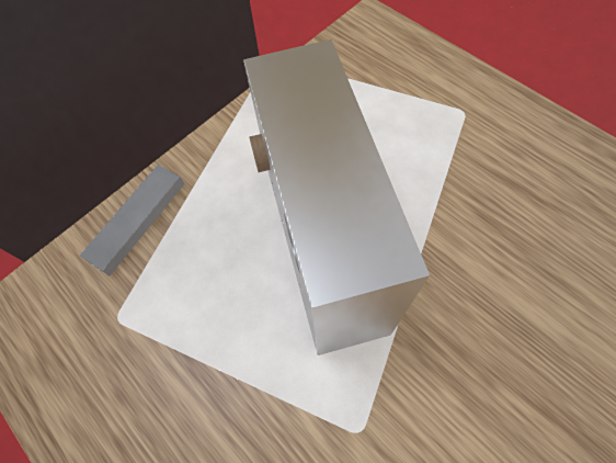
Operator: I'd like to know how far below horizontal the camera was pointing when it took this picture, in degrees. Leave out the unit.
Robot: 66
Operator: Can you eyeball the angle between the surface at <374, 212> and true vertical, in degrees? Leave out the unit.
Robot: 90
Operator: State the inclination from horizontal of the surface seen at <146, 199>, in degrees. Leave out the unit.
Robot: 0
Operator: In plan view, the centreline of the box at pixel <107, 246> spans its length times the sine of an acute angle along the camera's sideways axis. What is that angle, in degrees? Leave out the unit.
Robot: 36
